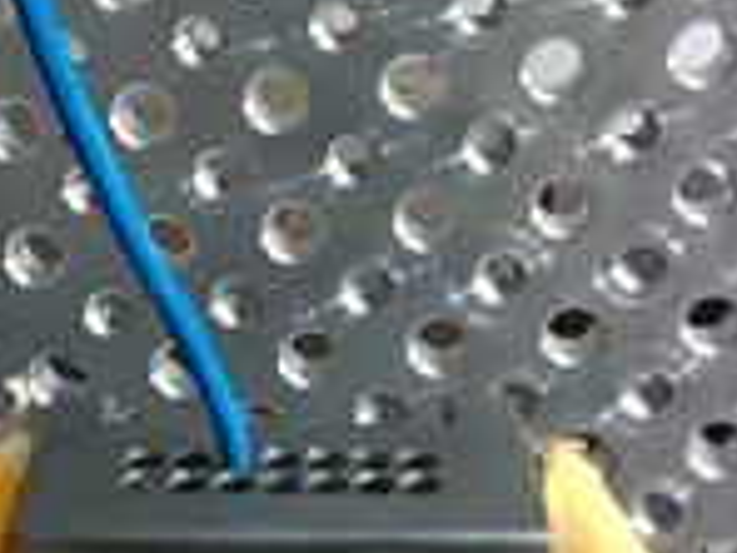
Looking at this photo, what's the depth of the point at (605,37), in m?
approximately 0.214 meters
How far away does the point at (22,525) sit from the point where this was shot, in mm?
approximately 114 millimeters
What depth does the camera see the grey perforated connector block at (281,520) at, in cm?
approximately 11.4 centimeters
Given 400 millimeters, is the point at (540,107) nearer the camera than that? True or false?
true
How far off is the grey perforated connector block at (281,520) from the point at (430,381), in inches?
approximately 4.6 inches
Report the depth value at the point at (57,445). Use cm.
approximately 12.4 centimeters
